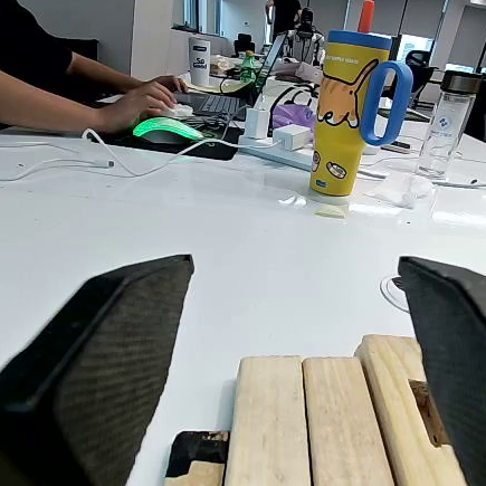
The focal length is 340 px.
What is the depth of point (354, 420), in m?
0.17
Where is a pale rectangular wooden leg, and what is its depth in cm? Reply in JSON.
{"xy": [348, 453], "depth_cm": 15.1}
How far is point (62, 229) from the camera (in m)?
0.32
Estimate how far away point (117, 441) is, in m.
0.06
